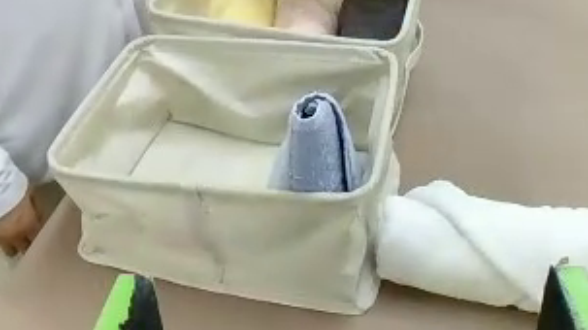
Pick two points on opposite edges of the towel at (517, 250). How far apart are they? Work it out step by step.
Physical size ≈ 8.7 cm
Opposite edges: (508, 306), (526, 206)
Apparent size = √((526 − 508)² + (306 − 206)²) = 102 px
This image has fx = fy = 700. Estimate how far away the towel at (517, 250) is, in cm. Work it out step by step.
Depth = focal length × physical size ÷ apparent size = 700 × 8.7 ÷ 102 = 59.7 cm
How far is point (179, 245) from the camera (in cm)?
57.6
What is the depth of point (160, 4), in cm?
76.9
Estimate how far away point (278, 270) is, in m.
0.57
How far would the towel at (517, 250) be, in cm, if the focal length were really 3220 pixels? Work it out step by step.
Depth = focal length × physical size ÷ apparent size = 3220 × 8.7 ÷ 102 = 274.6 cm
